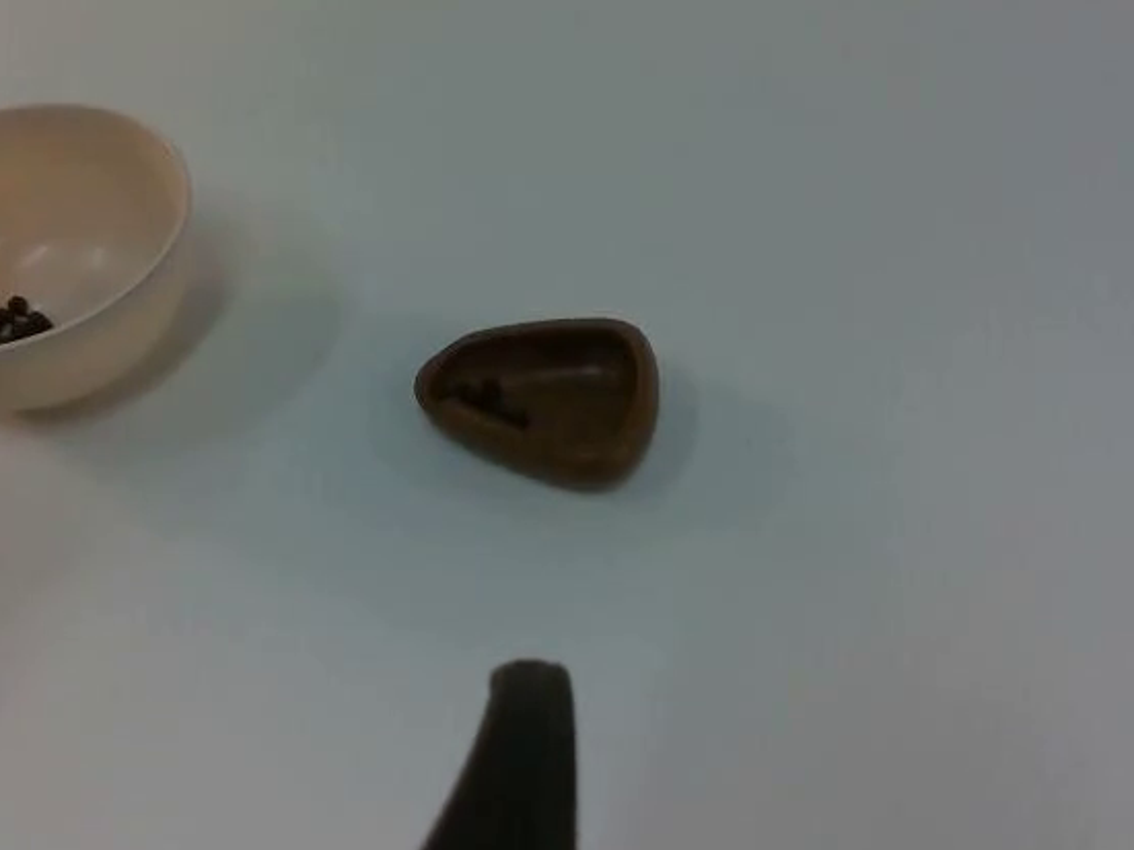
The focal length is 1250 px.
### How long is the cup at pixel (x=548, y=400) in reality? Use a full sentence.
The true length of the cup at pixel (x=548, y=400), not its pixel size, is 9.1 centimetres.

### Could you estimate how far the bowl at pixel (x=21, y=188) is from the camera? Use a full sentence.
The distance between the lens and the bowl at pixel (x=21, y=188) is 55.8 centimetres.

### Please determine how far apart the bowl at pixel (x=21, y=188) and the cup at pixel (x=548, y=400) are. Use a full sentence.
The bowl at pixel (x=21, y=188) and the cup at pixel (x=548, y=400) are 25.5 centimetres apart.

